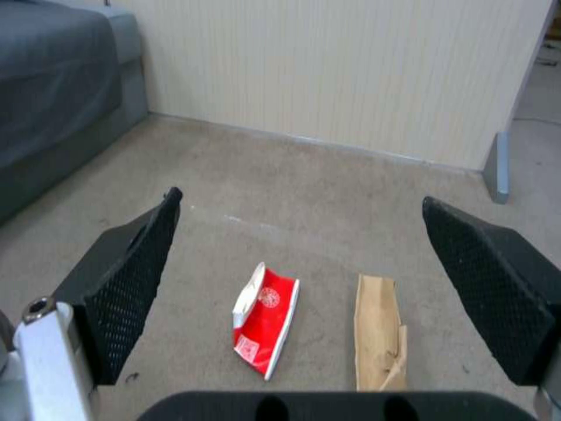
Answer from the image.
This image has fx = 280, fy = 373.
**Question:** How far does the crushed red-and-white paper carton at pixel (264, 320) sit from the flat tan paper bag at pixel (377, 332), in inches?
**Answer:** ~7.5 in

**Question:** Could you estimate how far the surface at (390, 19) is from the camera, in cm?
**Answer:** ~83.7 cm

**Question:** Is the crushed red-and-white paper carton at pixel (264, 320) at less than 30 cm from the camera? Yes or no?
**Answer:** no

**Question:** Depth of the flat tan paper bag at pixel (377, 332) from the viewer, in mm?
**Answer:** ~471 mm

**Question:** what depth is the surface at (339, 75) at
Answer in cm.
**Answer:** ~92.9 cm

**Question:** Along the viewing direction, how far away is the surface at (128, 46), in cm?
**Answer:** ~93.0 cm

